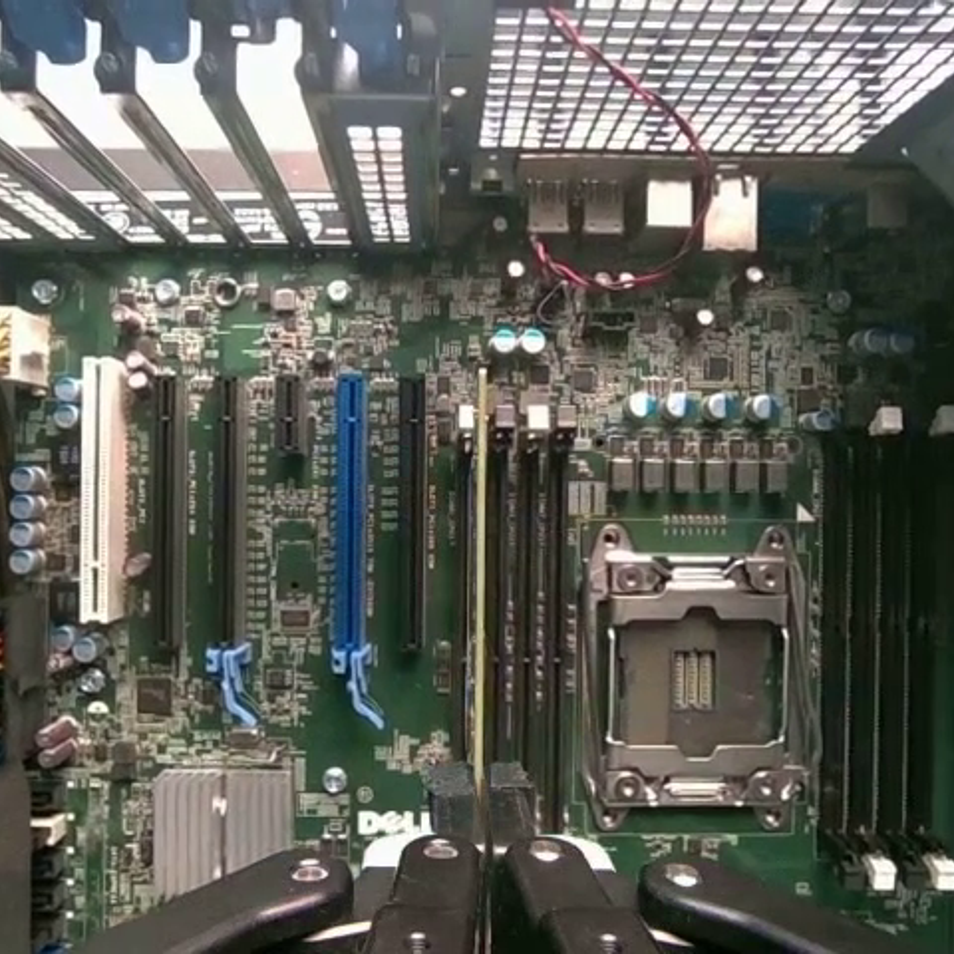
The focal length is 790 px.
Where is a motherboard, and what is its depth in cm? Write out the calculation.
Location: (364, 521)
Endpoints: (12, 570), (921, 570)
Span in the image = 921 - 12 = 909 px
Physical span ≈ 30.6 cm
Distance = focal length * physical span / span in the image = 790 * 30.6 / 909 = 26.6 cm
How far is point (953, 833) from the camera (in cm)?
26.4
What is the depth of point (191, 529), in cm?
26.5
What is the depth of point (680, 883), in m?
0.097
